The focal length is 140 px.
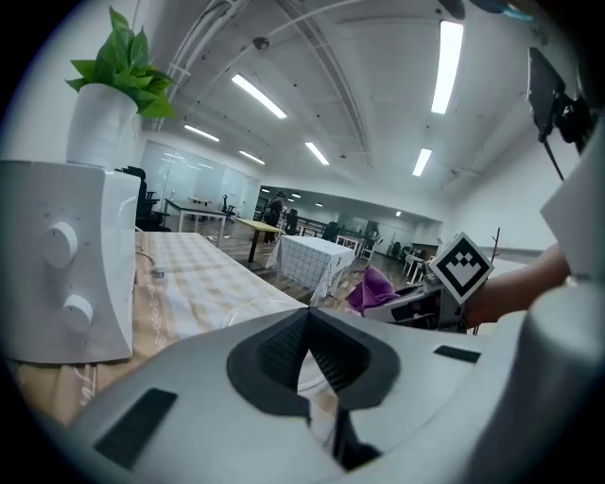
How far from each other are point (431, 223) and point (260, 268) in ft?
20.493

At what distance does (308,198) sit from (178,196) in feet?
16.242

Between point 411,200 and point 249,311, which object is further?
point 411,200

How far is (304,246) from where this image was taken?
53.57 inches

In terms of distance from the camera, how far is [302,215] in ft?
19.376

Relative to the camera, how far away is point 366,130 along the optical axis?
9.148 ft

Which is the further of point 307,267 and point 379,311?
point 307,267

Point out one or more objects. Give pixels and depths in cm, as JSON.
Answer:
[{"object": "cloth", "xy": [371, 288], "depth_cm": 21.1}]

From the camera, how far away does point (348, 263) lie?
6.412ft

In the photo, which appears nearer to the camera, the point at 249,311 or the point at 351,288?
the point at 249,311

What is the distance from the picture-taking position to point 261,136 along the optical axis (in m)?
4.586

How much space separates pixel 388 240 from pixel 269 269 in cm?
485.3

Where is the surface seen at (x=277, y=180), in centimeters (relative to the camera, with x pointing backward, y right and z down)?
(-573.4, -115.3, -250.2)

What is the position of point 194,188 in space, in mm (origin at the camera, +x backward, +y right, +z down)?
(-4295, -4028, -1846)

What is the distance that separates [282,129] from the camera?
3876mm

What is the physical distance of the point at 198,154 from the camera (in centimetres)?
401.2

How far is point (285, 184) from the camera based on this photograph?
18.426 feet

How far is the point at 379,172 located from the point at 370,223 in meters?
1.922
